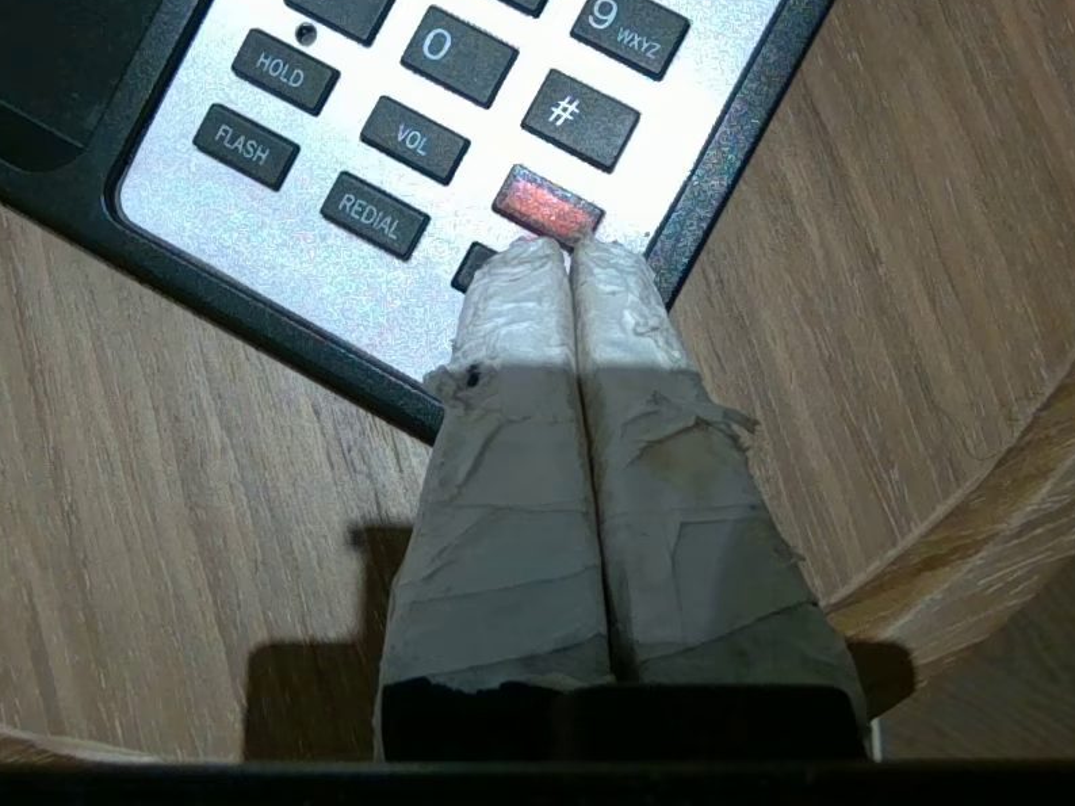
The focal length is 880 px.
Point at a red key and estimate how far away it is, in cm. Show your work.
Position in the image: (549, 203)
Opposite edges: (501, 185), (592, 233)
Apparent span = √((592 − 501)² + (233 − 185)²) = 103 px
Physical span ≈ 1.5 cm
Depth = focal length × physical span ÷ apparent span = 880 × 1.5 ÷ 103 = 12.8 cm
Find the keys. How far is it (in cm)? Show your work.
Position in the image: (489, 35)
Opposite edges: (414, 32), (502, 79)
Apparent span = √((502 − 414)² + (79 − 32)²) = 100 px
Physical span ≈ 1.5 cm
Depth = focal length × physical span ÷ apparent span = 880 × 1.5 ÷ 100 = 13.2 cm
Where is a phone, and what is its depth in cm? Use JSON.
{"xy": [26, 35], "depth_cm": 14.0}
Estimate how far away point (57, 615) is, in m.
0.150
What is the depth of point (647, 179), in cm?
12.7
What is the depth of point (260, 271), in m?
0.129
